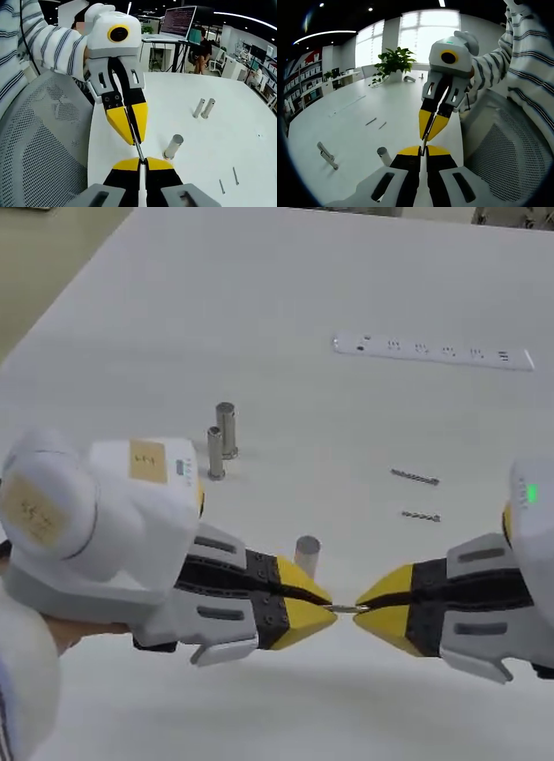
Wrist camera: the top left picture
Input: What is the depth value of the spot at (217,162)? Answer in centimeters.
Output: roughly 18.6 cm
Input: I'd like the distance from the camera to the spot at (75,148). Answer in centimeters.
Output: roughly 20.5 cm
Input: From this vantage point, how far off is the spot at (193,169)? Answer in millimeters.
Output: roughly 181 mm
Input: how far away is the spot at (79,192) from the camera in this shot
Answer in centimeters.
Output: roughly 14.5 cm
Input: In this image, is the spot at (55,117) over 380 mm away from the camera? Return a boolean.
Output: false
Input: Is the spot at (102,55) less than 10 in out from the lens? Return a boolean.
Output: true
